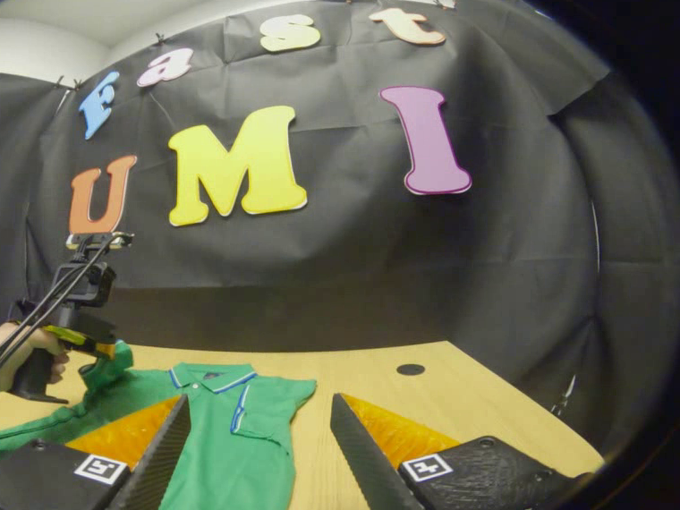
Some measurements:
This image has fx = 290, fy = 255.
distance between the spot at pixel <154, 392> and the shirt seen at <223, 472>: 24 cm
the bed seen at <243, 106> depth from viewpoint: not found
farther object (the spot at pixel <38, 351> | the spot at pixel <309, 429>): the spot at pixel <309, 429>
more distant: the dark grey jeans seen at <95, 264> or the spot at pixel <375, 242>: dark grey jeans not found
